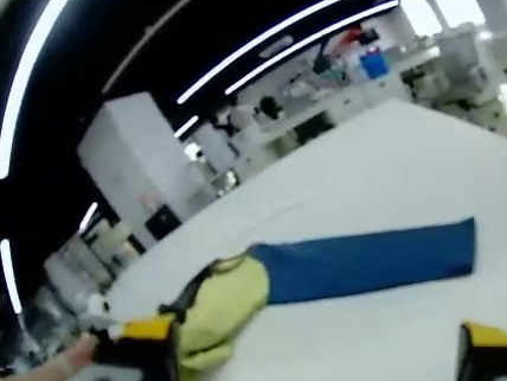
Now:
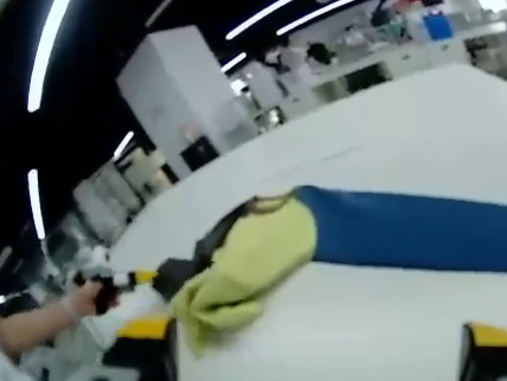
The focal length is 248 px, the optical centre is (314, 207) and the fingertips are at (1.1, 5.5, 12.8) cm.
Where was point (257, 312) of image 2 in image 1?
[227, 354]
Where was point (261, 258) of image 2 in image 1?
[225, 309]
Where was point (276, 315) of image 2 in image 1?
[244, 354]
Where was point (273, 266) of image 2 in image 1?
[235, 315]
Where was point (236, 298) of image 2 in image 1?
[208, 345]
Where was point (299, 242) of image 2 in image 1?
[255, 292]
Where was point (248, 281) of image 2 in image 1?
[216, 330]
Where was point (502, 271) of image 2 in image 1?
[426, 280]
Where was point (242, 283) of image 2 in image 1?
[212, 332]
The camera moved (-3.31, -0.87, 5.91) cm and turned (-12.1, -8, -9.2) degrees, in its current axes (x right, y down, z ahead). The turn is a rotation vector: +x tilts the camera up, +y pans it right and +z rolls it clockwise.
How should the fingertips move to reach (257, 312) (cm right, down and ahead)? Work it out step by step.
In image 1: (227, 354)
Lens distortion: too large to triangulate
Depth by eye ≈ 29.2 cm
Right of the camera ≈ -7.4 cm
Down from the camera ≈ 13.4 cm
From the fingertips = (right, down, depth) - fingertips = (-7.4, 13.4, 29.2) - (1.1, 5.5, 12.8) = (-8.5, 7.9, 16.4) cm
Between the fingers? no
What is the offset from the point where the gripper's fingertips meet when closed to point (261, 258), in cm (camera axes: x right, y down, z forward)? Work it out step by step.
In image 1: (225, 309)
Lens distortion: too large to triangulate
Depth by eye ≈ 37.8 cm
Right of the camera ≈ -8.4 cm
Down from the camera ≈ 7.9 cm
From the fingertips = (right, down, depth) - fingertips = (-8.4, 7.9, 37.8) - (1.1, 5.5, 12.8) = (-9.5, 2.4, 25.0) cm
Between the fingers? no
